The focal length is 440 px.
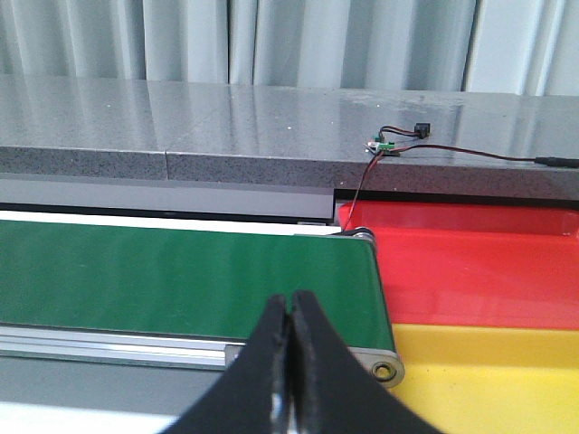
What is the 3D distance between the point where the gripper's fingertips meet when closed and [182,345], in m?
0.201

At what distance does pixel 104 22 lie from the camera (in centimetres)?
109.7

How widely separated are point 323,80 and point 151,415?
0.921 meters

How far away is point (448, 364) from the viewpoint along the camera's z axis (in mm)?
365

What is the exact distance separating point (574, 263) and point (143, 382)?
1.592ft

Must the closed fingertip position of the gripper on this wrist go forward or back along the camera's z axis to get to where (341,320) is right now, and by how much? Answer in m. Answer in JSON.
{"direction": "forward", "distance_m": 0.195}

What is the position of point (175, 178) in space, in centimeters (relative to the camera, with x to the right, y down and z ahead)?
(-14.4, -3.6, 58.1)

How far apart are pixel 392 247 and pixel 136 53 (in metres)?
0.864

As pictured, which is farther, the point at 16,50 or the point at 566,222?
the point at 16,50

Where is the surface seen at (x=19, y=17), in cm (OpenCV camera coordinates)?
(-64.2, -45.5, 107.9)

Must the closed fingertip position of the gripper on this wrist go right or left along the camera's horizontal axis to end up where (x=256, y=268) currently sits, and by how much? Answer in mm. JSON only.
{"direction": "left", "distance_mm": 28}

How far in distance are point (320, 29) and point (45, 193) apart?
2.384ft

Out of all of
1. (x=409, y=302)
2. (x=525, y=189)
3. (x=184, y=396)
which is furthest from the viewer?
(x=525, y=189)

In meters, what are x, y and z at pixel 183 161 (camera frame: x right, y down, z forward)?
(-0.132, -0.058, 0.571)

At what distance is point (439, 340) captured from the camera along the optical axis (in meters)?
0.365

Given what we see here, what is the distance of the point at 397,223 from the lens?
1.946ft

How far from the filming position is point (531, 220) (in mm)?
580

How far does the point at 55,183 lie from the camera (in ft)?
1.980

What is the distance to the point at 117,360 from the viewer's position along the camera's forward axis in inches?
11.77

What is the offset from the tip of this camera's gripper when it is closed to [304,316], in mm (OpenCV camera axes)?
(1, -8, -19)

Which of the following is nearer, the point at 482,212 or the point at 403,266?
the point at 403,266

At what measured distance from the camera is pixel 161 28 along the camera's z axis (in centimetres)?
107.6

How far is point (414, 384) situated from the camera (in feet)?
1.138

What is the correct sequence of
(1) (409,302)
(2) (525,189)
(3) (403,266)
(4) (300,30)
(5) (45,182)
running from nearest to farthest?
1. (1) (409,302)
2. (3) (403,266)
3. (2) (525,189)
4. (5) (45,182)
5. (4) (300,30)

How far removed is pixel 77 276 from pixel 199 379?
129mm

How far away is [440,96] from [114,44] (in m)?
0.795

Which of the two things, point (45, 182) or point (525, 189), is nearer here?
point (525, 189)
